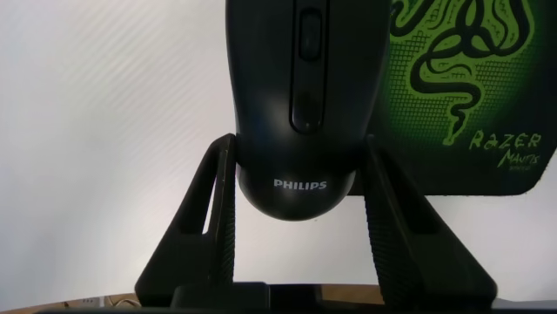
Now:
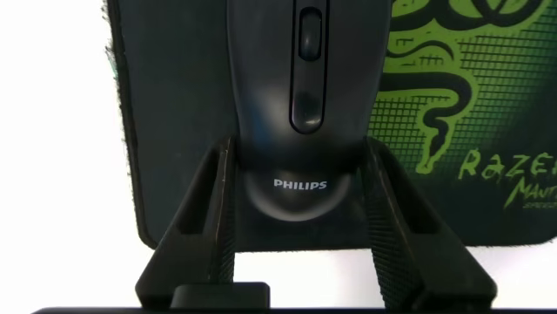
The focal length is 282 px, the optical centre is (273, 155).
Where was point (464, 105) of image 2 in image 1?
[475, 102]
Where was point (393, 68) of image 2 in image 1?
[435, 79]
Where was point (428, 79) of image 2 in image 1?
[455, 86]
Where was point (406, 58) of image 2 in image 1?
[443, 74]
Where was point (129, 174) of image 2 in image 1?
hidden
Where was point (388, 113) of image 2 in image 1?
[430, 107]
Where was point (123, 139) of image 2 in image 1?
hidden
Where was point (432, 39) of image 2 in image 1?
[460, 63]
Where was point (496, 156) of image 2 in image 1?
[493, 134]
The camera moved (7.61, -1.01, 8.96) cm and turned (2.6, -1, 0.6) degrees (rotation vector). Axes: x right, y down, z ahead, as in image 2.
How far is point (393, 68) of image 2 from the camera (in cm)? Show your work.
Same point in image 1: (435, 79)
Lens distortion: small
With the camera's turn undone = (435, 79) rotated by (-2.6, 1, -0.6) degrees = (439, 90)
Parallax in x = 439 - 393 = 46 px
Pixels from centre = 439 - 273 = 166 px
Depth = (focal length * move right - pixels from centre * move ahead) / parallax = (282 * 7.61 - 166 * 8.96) / 46 = (2146.02 - 1487.36) / 46 = 658.66 / 46 = 14.3 cm
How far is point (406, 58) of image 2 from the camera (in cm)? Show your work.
Same point in image 1: (443, 74)
Lens distortion: small
With the camera's turn undone = (443, 74) rotated by (-2.6, 1, -0.6) degrees = (447, 85)
Parallax in x = 447 - 406 = 41 px
Pixels from centre = 447 - 273 = 174 px
Depth = (focal length * move right - pixels from centre * move ahead) / parallax = (282 * 7.61 - 174 * 8.96) / 41 = (2146.02 - 1559.04) / 41 = 586.98 / 41 = 14.3 cm
